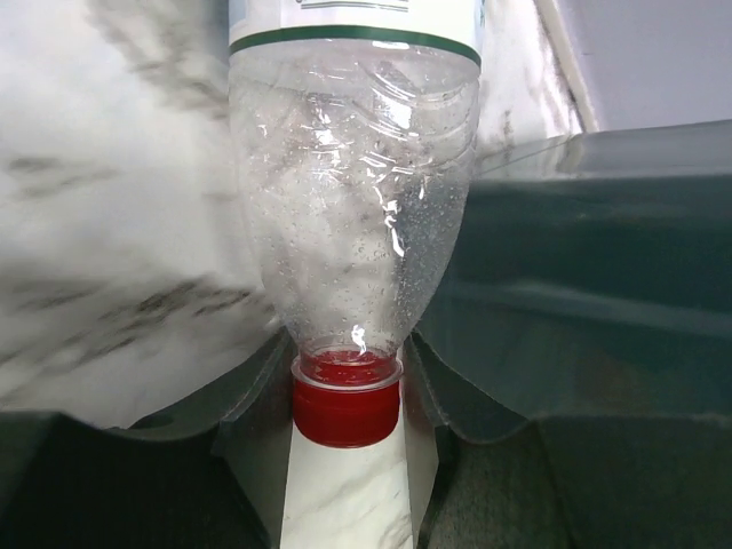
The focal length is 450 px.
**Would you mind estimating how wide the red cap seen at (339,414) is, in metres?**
Around 0.029 metres.

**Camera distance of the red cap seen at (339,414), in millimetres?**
Around 113 millimetres.

